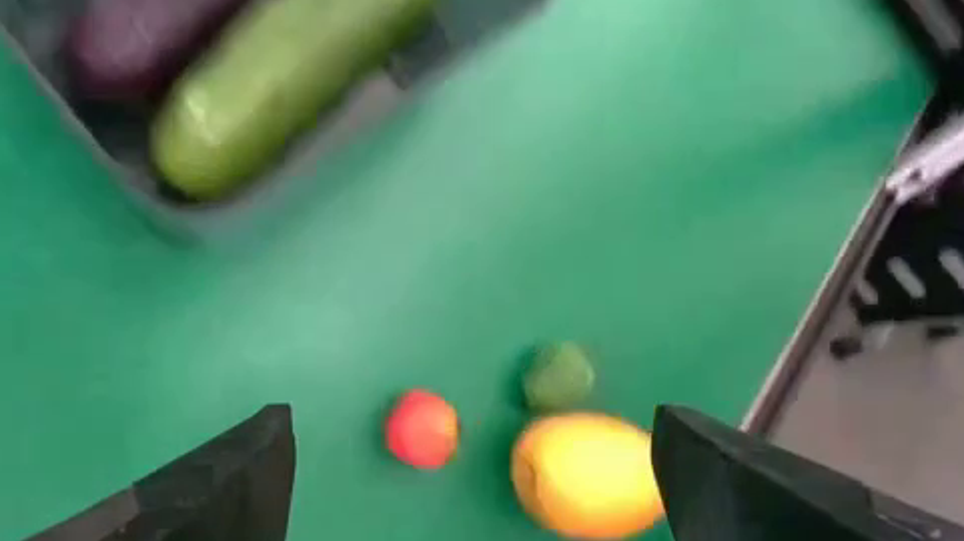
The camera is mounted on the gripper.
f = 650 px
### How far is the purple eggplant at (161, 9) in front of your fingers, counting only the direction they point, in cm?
Close to 16.9 centimetres.

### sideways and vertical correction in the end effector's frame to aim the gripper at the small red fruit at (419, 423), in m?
It's 0.010 metres to the left and 0.080 metres down.

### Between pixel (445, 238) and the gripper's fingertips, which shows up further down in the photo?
In the photo, the gripper's fingertips appear further down.

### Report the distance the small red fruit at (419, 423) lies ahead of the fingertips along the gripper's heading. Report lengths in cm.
14.7 centimetres in the pointing direction.

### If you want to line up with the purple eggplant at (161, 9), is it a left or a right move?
Pretty sure it's left.

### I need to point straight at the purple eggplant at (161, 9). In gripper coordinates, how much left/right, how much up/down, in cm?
To line the gripper up with the purple eggplant at (161, 9) in its own frame, it should move 10.7 centimetres to the left and 8.2 centimetres up.

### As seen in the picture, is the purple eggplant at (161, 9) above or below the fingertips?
The purple eggplant at (161, 9) appears above the fingertips in the picture.

